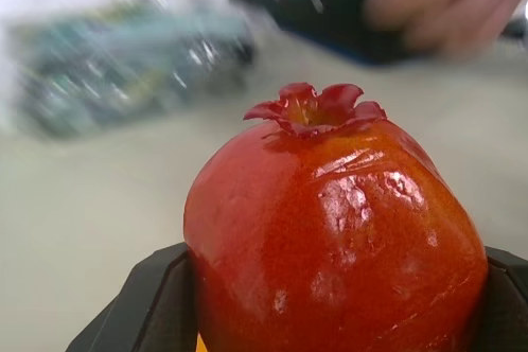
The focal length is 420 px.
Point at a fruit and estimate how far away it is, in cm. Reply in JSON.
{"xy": [336, 254], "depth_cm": 7.1}
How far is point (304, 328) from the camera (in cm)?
7.1
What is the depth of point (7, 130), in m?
0.42
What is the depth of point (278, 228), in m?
0.07
